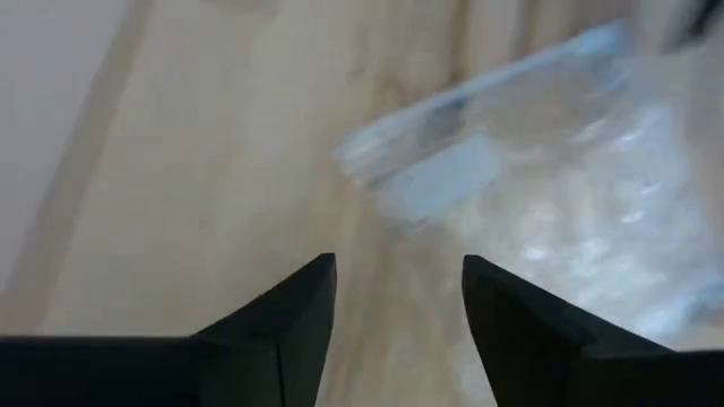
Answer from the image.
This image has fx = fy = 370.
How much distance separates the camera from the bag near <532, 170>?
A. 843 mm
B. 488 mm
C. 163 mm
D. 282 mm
C
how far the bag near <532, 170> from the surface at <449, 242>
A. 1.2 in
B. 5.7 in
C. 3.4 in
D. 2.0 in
D
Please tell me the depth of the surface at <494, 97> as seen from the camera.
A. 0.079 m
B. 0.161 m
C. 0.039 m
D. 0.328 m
B
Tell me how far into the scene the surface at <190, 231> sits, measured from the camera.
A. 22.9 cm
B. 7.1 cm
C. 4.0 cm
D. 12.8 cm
D
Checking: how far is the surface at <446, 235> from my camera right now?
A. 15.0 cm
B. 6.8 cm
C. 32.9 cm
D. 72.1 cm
A
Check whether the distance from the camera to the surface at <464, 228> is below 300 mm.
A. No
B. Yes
B
